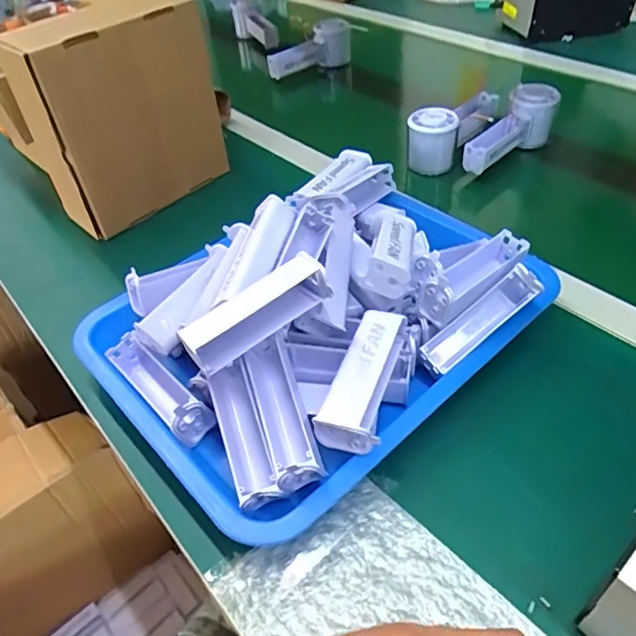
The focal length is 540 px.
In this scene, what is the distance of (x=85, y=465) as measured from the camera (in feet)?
2.51

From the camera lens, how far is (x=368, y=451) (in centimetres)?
33.7

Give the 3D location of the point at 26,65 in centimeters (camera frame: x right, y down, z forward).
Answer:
(-27.0, -23.4, 50.5)

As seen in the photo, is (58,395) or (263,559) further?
(58,395)

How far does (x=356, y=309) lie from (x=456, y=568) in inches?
7.98

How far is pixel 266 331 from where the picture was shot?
0.35 m

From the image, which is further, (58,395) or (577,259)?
(577,259)

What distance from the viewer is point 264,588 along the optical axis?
316 mm

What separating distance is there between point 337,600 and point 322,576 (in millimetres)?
15

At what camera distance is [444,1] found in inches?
47.33

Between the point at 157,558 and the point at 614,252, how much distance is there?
4.394 feet

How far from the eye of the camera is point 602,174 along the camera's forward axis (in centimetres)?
136.9

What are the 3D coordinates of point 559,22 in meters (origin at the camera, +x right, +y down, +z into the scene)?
(0.417, -0.510, 0.941)

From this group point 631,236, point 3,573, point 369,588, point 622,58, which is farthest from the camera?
point 631,236

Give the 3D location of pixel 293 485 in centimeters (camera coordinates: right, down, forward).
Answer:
(-1.5, 10.4, 33.8)

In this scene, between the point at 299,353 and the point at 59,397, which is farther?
the point at 59,397

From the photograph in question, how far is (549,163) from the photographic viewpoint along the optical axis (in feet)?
4.42

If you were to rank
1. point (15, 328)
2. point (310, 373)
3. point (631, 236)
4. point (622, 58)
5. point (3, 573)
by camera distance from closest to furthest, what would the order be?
point (310, 373)
point (3, 573)
point (622, 58)
point (15, 328)
point (631, 236)

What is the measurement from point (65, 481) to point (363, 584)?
1.921ft

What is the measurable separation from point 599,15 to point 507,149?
19.34 inches

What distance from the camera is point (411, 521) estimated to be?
337mm

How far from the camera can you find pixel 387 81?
1065 millimetres

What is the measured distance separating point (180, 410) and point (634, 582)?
0.27 m
